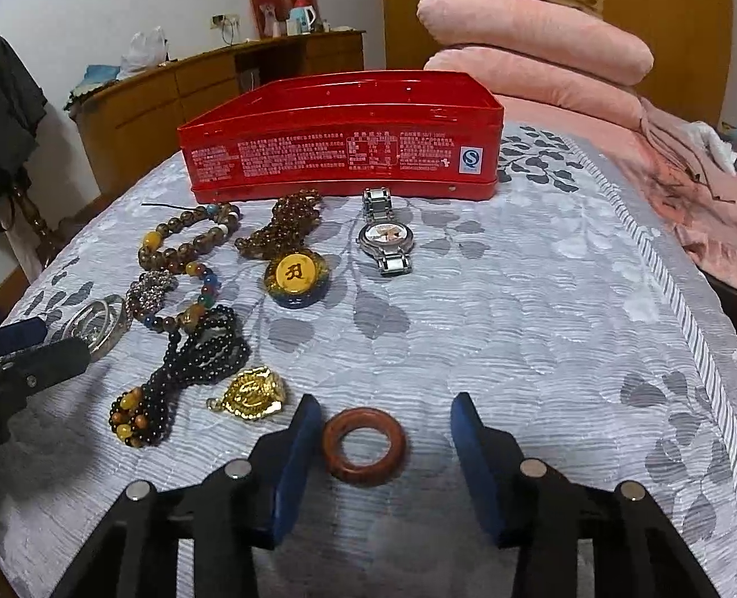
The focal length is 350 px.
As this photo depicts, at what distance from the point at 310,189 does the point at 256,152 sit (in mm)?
50

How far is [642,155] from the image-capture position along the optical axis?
547 millimetres

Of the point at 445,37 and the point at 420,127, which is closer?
the point at 420,127

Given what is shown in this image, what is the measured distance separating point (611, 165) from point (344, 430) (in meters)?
0.391

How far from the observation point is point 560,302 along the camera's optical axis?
15.7cm

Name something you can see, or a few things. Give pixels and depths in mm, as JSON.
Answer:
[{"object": "gold pendant", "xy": [254, 397], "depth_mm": 125}, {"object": "red tin", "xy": [340, 157], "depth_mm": 227}]

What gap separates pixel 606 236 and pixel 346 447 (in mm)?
214

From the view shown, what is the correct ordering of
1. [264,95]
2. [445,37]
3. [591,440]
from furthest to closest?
1. [445,37]
2. [264,95]
3. [591,440]

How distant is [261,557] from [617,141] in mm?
901

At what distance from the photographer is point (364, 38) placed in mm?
2925

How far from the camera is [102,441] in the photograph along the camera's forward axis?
0.113m

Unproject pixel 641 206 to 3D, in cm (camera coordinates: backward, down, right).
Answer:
(-23.4, -8.8, 24.0)

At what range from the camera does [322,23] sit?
1930 millimetres

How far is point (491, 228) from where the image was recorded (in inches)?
8.14

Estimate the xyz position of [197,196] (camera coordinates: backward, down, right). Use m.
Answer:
(-0.262, -0.088, -0.145)

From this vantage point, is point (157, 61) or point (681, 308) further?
point (157, 61)

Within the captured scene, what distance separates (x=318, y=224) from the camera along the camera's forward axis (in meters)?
0.222

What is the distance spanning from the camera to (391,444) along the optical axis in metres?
0.106
